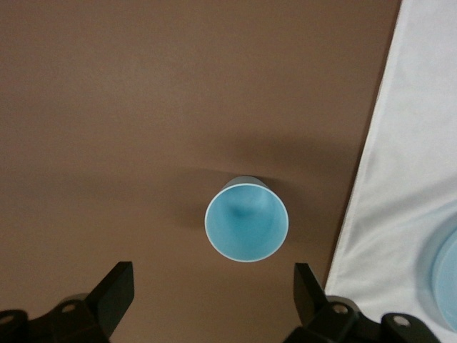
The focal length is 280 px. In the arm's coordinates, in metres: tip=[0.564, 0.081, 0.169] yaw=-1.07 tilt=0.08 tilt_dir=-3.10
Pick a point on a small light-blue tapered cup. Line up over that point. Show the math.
Small light-blue tapered cup: at (246, 218)
Going straight down, the gripper lands at: (227, 204)
Error right in the picture ~ 0.024 m
Error up in the picture ~ -0.017 m
Picture right, in the arm's axes = (cos(yaw), sin(yaw)) = (cos(-1.07), sin(-1.07)) = (0.480, -0.877)
Picture up, in the arm's axes = (-sin(yaw), cos(yaw)) = (0.877, 0.480)
Move = error right * picture right + error up * picture up = 0.024 * (0.480, -0.877) + (-0.017) * (0.877, 0.480) = (-0.003, -0.029) m
Goal = tip + move = (0.564, 0.081) + (-0.003, -0.029) = (0.561, 0.052) m
Distance to move = sqrt((-0.003)**2 + (-0.029)**2) = 0.029 m
Lined up before moving (within 0.02 m)? 0.029 >= 0.02, so no
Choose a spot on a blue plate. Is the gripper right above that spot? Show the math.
Blue plate: at (445, 266)
Going straight down, the gripper lands at: (227, 204)
Error right in the picture ~ 0.266 m
Error up in the picture ~ -0.083 m
Picture right, in the arm's axes = (cos(yaw), sin(yaw)) = (cos(-1.07), sin(-1.07)) = (0.480, -0.877)
Picture up, in the arm's axes = (-sin(yaw), cos(yaw)) = (0.877, 0.480)
Move = error right * picture right + error up * picture up = 0.266 * (0.480, -0.877) + (-0.083) * (0.877, 0.480) = (0.055, -0.273) m
Goal = tip + move = (0.564, 0.081) + (0.055, -0.273) = (0.619, -0.192) m
Distance to move = sqrt(0.055**2 + (-0.273)**2) = 0.278 m
Lined up (within 0.02 m)? 0.278 >= 0.02, so no
